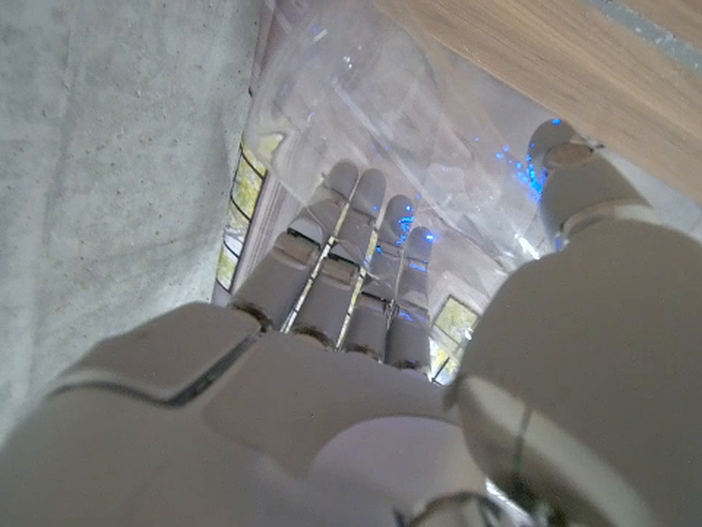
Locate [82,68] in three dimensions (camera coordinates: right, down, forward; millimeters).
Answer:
(-301, -204, 419)

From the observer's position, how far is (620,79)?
254 mm

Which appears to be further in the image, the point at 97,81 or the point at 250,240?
the point at 250,240

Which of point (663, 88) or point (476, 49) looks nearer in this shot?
point (663, 88)

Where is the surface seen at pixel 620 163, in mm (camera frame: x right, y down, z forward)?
(382, -131, 420)

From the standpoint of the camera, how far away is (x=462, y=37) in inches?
14.76

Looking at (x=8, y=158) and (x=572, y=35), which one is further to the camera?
(x=8, y=158)

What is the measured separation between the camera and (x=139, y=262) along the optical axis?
643 millimetres

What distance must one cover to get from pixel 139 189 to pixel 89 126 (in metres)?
0.122

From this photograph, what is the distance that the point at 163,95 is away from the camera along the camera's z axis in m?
0.524

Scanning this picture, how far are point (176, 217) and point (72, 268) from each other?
181 millimetres

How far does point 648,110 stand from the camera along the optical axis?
27.1cm

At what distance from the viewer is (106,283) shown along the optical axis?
59.8 centimetres

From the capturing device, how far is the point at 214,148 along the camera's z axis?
26.47 inches

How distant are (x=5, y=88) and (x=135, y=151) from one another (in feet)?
0.522

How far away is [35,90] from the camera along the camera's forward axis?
1.281 feet

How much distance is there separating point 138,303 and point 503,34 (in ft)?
2.408

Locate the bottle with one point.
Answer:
[503, 161]
